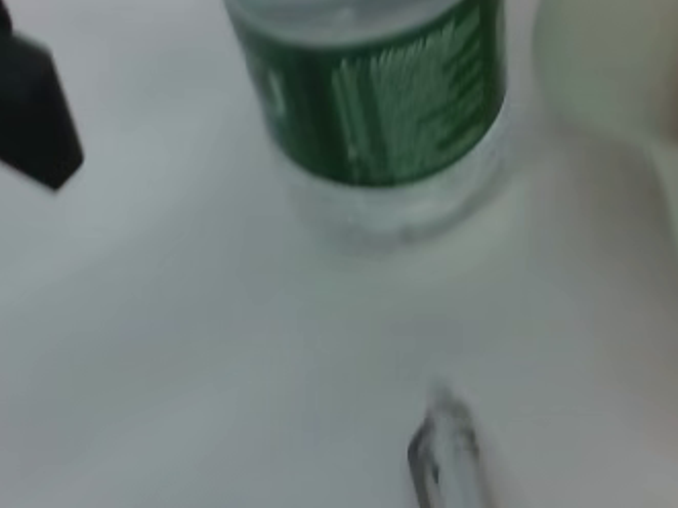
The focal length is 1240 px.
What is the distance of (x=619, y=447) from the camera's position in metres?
0.281

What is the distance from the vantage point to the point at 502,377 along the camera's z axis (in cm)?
29.2

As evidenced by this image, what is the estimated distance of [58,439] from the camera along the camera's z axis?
11.85 inches

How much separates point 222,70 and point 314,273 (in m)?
0.070

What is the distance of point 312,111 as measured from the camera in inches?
10.31

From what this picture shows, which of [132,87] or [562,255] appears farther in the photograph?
[132,87]

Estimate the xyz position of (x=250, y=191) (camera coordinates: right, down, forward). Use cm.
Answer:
(-2.3, -1.6, 32.5)

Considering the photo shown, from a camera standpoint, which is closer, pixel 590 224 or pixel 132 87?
pixel 590 224

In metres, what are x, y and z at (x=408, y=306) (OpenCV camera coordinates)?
(0.017, 0.013, 0.304)

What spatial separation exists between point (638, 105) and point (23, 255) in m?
0.161

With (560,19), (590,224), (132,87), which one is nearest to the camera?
(560,19)

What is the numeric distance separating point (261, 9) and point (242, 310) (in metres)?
0.094

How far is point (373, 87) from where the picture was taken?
0.251 m

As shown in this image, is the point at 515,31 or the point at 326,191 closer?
the point at 326,191

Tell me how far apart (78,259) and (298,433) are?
7.8 centimetres

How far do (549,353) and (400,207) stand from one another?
0.160ft

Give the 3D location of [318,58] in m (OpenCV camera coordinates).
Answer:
(-0.004, -0.038, 0.245)

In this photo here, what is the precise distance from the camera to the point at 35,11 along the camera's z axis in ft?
1.195

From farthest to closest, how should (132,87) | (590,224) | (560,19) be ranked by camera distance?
(132,87)
(590,224)
(560,19)

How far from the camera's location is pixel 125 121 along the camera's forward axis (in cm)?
34.1

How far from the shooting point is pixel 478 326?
0.299 m

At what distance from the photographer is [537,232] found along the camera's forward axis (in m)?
0.308

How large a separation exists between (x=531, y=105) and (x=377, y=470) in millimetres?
104
